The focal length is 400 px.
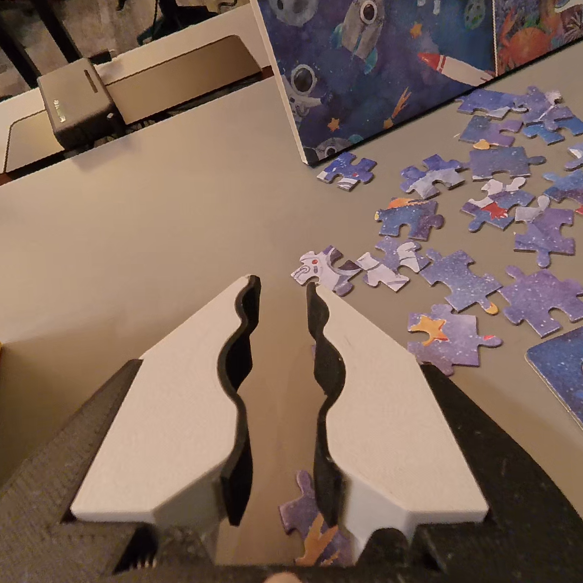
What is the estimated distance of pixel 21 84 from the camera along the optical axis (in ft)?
7.84

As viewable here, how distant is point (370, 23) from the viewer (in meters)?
0.26

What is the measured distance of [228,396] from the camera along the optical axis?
8.4cm

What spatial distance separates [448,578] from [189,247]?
24.3 centimetres

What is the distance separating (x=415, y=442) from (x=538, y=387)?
0.13 m

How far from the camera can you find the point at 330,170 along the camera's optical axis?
281 mm

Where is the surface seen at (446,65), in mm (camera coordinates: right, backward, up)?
(105, -287, 151)

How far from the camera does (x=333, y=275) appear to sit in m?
0.23

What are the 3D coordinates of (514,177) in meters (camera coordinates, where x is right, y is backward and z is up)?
(0.132, -0.244, 0.065)

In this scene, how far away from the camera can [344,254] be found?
23.7cm

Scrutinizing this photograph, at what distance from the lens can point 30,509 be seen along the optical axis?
6.1 centimetres

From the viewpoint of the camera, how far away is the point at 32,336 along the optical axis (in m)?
0.25

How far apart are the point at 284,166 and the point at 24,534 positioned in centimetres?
27.3

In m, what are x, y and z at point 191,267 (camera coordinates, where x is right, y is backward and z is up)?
(-0.063, -0.256, 0.014)

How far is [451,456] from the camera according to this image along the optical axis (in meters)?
0.07

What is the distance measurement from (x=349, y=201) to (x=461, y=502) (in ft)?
0.72
